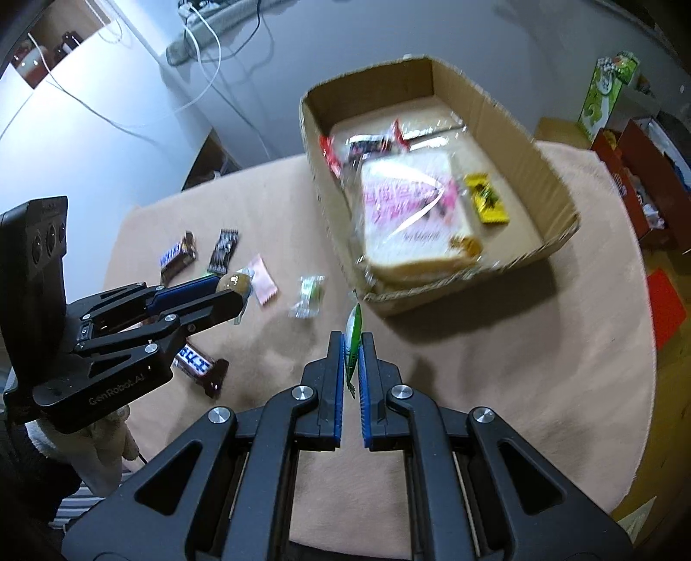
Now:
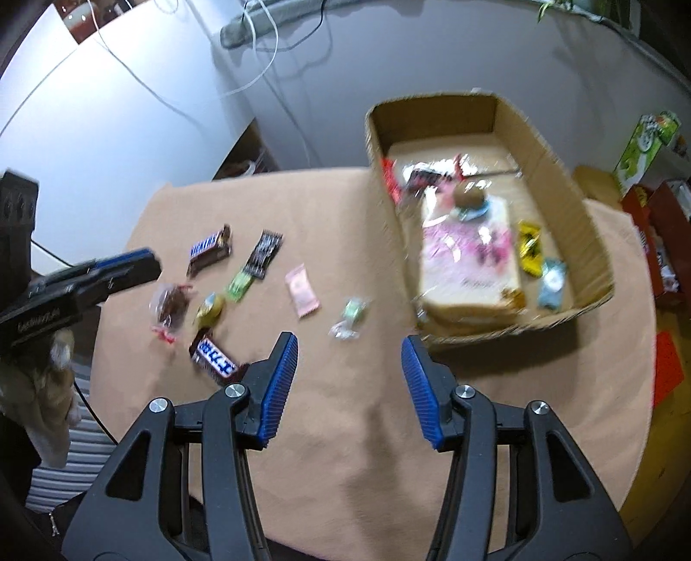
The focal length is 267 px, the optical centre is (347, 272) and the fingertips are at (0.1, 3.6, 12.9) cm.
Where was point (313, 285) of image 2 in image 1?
[271, 272]
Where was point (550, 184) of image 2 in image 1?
[495, 130]
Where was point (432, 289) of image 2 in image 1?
[377, 253]
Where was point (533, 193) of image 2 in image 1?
[480, 143]
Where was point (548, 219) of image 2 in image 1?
[499, 165]
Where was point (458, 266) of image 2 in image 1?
[402, 225]
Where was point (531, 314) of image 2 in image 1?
[489, 260]
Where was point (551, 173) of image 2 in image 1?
[494, 119]
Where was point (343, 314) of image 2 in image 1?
[300, 295]
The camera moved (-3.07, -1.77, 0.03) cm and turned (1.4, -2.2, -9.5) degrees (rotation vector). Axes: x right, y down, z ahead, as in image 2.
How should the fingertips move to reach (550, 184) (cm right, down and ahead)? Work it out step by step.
Match in image 1: (495, 130)
Lens distortion: too large to triangulate
Depth ~ 18.8 cm
Right of the camera ~ 19.3 cm
Down from the camera ~ -8.3 cm
From the fingertips = (right, down, depth) - fingertips = (19.3, -8.3, 18.8) - (0.1, 3.6, 12.9) = (19.2, -11.9, 5.9) cm
Between the fingers? no
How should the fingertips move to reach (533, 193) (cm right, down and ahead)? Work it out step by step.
Match in image 1: (480, 143)
Lens distortion: too large to triangulate
Depth ~ 22.1 cm
Right of the camera ~ 19.6 cm
Down from the camera ~ -8.4 cm
From the fingertips = (right, down, depth) - fingertips = (19.6, -8.4, 22.1) - (0.1, 3.6, 12.9) = (19.5, -12.0, 9.2) cm
Between the fingers? no
